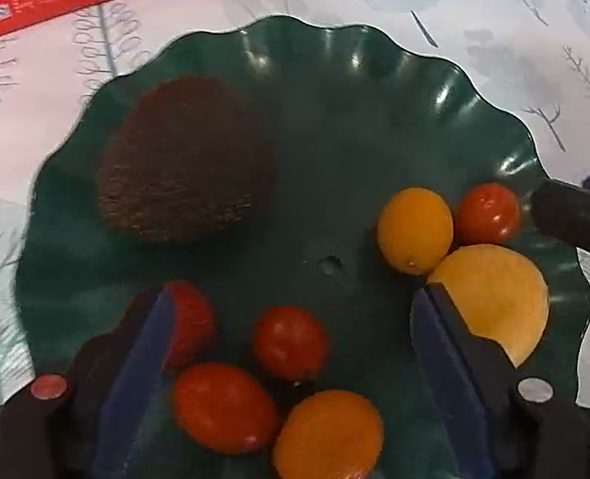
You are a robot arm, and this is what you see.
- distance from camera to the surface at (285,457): 15.1 cm
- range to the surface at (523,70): 27.6 cm
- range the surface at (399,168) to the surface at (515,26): 16.9 cm
